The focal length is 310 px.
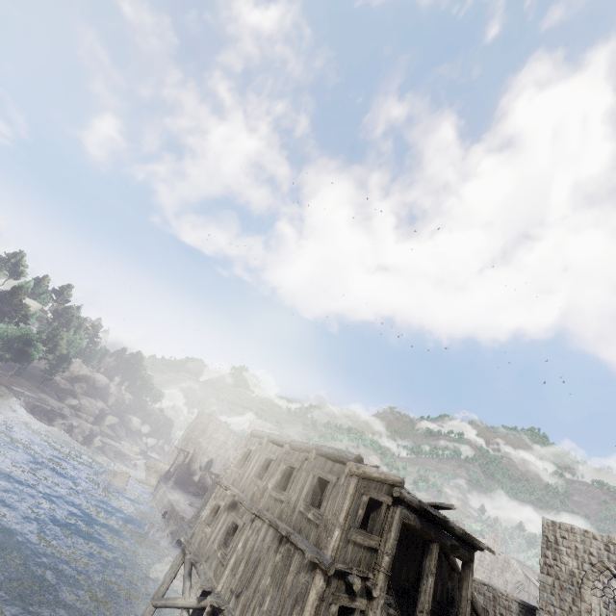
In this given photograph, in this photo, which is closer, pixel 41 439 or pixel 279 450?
pixel 279 450

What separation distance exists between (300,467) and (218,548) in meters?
4.98

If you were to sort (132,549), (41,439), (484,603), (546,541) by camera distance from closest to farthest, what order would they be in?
(546,541) → (484,603) → (132,549) → (41,439)

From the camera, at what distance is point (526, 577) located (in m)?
43.6

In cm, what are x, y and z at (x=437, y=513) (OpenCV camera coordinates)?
(423, 671, 1005)

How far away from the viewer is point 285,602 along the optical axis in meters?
8.84

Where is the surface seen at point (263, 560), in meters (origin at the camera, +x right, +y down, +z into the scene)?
(-1.52, 8.57, 10.45)

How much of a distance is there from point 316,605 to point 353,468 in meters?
3.51

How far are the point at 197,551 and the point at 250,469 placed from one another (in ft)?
12.7

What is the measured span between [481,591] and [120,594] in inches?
887

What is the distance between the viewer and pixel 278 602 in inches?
356

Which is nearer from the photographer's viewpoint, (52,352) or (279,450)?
(279,450)

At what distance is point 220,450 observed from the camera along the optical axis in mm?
72562

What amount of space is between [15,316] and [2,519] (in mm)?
68064

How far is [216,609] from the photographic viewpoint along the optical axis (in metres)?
10.5

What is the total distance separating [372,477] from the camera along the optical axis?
33.7 feet

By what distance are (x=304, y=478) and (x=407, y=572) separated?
629 cm

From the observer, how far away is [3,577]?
48.4 ft

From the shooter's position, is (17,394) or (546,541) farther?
(17,394)

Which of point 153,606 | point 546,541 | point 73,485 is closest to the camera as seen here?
point 153,606

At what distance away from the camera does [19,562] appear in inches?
643

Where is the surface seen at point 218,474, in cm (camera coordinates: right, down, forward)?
(-901, 1671, 3083)

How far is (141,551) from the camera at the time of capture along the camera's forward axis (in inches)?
947
